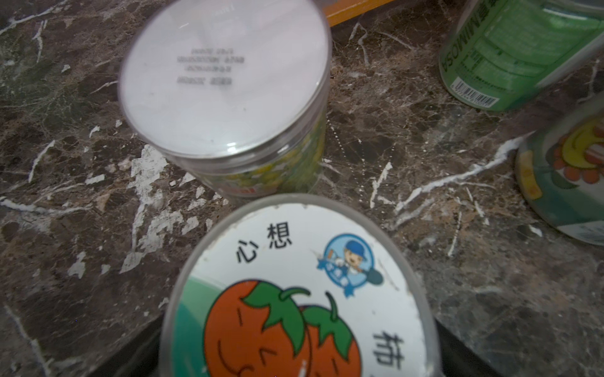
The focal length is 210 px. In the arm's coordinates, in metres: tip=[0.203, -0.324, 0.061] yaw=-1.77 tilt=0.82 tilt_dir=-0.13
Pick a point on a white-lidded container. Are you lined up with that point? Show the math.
White-lidded container: pixel (223, 84)
Spot straight below the gripper: (300, 294)
Gap right in the image ≈ -0.022 m
Gap up in the image ≈ 0.075 m
Image right, in the arm's axes = (cos(yaw), sin(yaw)) = (cos(-1.77), sin(-1.77)) = (-0.198, -0.980)
Image up, in the arm's axes = (-sin(yaw), cos(yaw)) = (0.980, -0.198)
Move = gap right × image right + gap up × image up = -0.022 × (-0.198, -0.980) + 0.075 × (0.980, -0.198) = (0.078, 0.007) m
Goal = tip + move = (0.203, -0.324) + (0.078, 0.007) = (0.281, -0.317) m
Length of the move = √(0.078² + 0.007²) = 0.078 m
Lined up (within 0.02 m)? 0.078 ≥ 0.02, so no
